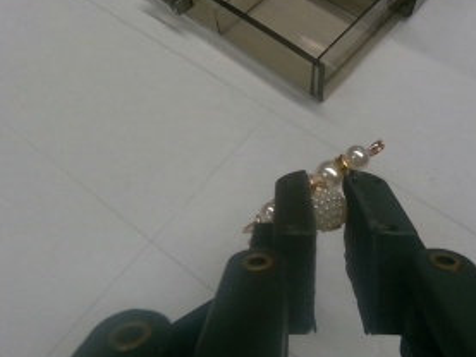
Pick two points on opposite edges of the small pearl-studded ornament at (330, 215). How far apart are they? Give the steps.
Actual span ≈ 1.0 cm
Opposite edges: (327, 190), (333, 229)
Apparent span = √((333 − 327)² + (229 − 190)²) = 39 px
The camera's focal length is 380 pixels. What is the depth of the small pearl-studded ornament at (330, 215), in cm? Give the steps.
Distance from the camera = focal length × actual span ÷ apparent span = 380 × 1.0 ÷ 39 = 9.7 cm
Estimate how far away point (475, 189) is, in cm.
18.7
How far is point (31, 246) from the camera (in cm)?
17.4
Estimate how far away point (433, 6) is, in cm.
24.0
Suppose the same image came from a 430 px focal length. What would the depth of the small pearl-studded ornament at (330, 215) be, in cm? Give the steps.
Distance from the camera = focal length × actual span ÷ apparent span = 430 × 1.0 ÷ 39 = 11.0 cm
